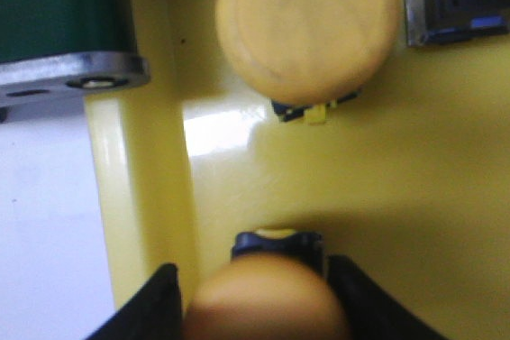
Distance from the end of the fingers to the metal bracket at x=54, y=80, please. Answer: ~7.6 centimetres
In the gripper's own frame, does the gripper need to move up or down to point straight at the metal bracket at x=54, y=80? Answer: Up
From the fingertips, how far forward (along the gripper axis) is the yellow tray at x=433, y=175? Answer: ~5.8 centimetres
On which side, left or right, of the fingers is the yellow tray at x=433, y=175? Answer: Right
